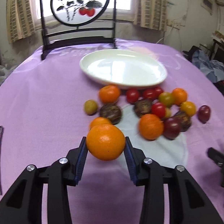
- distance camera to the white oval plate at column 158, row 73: 31cm
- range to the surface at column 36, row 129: 17cm
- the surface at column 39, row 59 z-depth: 40cm
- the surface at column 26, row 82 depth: 27cm
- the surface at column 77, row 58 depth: 37cm
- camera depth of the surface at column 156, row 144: 17cm
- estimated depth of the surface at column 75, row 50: 44cm
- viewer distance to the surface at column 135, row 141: 18cm
